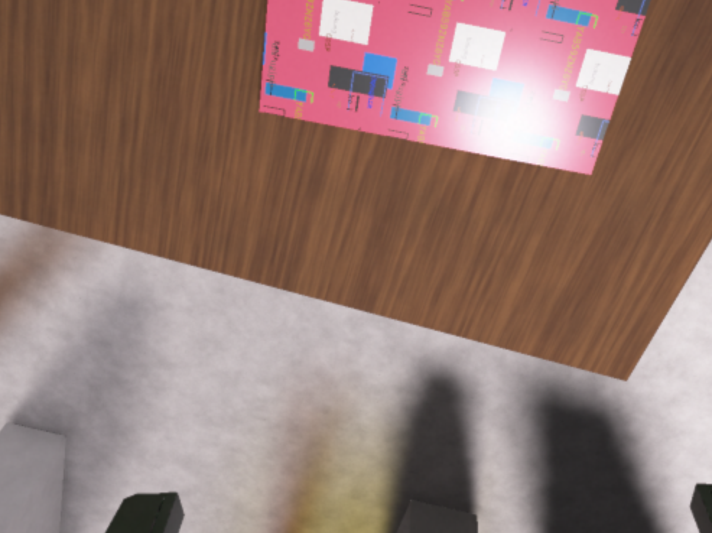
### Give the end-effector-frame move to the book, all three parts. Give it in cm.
1.3 centimeters right, 2.1 centimeters up, 26.6 centimeters forward

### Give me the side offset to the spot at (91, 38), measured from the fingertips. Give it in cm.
17.7 centimeters left

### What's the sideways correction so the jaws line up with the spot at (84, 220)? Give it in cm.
20.8 centimeters left

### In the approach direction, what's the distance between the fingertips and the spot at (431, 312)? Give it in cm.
27.1 centimeters

